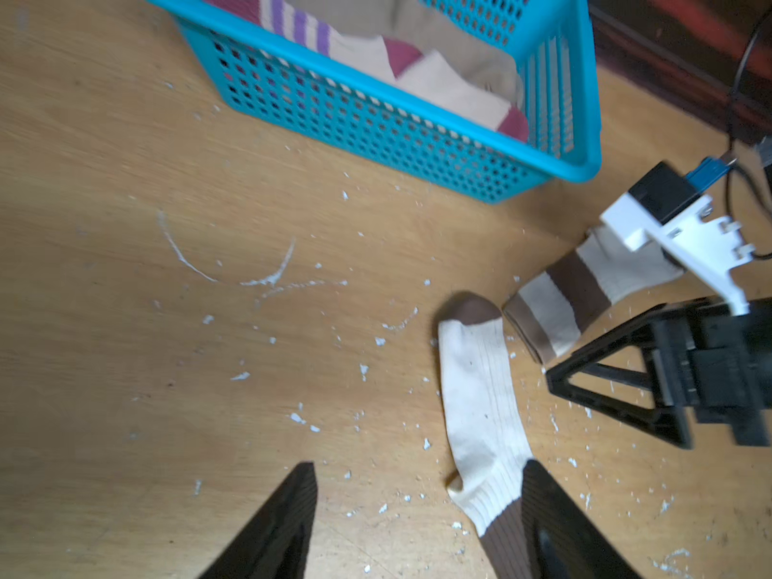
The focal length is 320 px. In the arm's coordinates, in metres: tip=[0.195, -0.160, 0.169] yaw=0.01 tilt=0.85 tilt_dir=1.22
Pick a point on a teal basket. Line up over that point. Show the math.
Teal basket: at (389, 125)
Where the gripper would land: (325, 431)
Offset right in the image ≈ 0.024 m
Offset up in the image ≈ 0.213 m
Image right, in the arm's axes = (cos(yaw), sin(yaw)) = (cos(0.01), sin(0.01)) = (1.000, 0.010)
Image up, in the arm's axes = (-sin(yaw), cos(yaw)) = (-0.010, 1.000)
Move = offset right * image right + offset up * image up = 0.024 * (1.000, 0.010) + 0.213 * (-0.010, 1.000) = (0.022, 0.213) m
Goal = tip + move = (0.195, -0.160) + (0.022, 0.213) = (0.217, 0.053) m
Length of the move = sqrt(0.022^2 + 0.213^2) = 0.214 m
Lined up before moving (within 0.02 m)? 0.214 >= 0.02, so no
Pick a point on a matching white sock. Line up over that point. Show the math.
Matching white sock: at (477, 386)
Where the gripper would land: (325, 431)
Offset right in the image ≈ 0.131 m
Offset up in the image ≈ 0.032 m
Image right, in the arm's axes = (cos(yaw), sin(yaw)) = (cos(0.01), sin(0.01)) = (1.000, 0.010)
Image up, in the arm's axes = (-sin(yaw), cos(yaw)) = (-0.010, 1.000)
Move = offset right * image right + offset up * image up = 0.131 * (1.000, 0.010) + 0.032 * (-0.010, 1.000) = (0.131, 0.033) m
Goal = tip + move = (0.195, -0.160) + (0.131, 0.033) = (0.326, -0.127) m
Length of the move = sqrt(0.131^2 + 0.033^2) = 0.135 m
Lined up before moving (within 0.02 m)? 0.135 >= 0.02, so no
